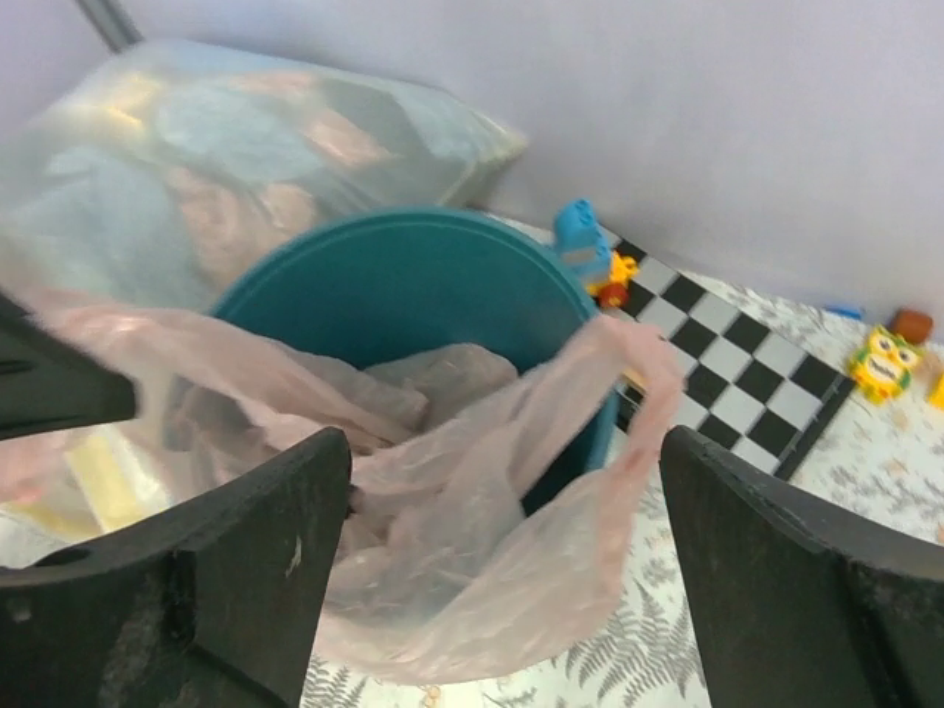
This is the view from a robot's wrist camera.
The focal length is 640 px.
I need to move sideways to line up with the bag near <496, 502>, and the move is 0.4cm to the left.
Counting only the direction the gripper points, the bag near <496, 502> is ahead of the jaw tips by 4.2cm.
